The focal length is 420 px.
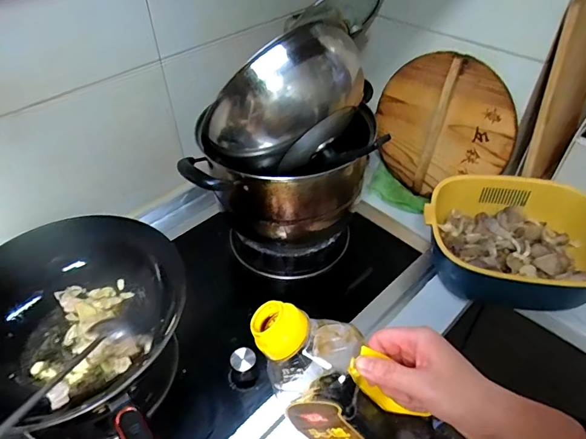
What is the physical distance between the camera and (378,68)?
1002 mm

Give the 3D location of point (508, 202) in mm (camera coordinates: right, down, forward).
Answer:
(441, -35, 860)

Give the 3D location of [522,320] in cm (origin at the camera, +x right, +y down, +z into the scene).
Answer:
(43.6, 19.3, 80.2)

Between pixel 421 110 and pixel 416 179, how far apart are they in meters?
0.159

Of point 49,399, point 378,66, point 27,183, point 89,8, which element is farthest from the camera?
point 378,66

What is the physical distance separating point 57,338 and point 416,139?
77.6 centimetres

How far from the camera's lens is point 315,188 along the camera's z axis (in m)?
0.656

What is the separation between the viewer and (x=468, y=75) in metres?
0.814

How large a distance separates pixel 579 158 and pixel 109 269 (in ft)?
2.809

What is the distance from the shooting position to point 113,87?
0.845 metres

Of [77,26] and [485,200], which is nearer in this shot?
[77,26]

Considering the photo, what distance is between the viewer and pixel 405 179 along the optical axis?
993 mm

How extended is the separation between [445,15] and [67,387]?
0.940 meters

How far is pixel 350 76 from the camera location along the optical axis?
0.634 metres

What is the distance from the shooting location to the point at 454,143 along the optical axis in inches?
34.78

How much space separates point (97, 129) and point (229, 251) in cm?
37.2

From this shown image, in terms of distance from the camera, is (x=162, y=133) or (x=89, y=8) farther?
(x=162, y=133)

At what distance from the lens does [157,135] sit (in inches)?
35.96

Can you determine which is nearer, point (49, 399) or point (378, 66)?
point (49, 399)

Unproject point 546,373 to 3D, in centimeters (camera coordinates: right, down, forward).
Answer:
(48.6, 29.6, 80.8)

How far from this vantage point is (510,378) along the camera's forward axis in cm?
85.7

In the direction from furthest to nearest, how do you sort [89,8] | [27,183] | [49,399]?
[27,183] > [89,8] > [49,399]

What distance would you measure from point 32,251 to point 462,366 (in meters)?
0.625
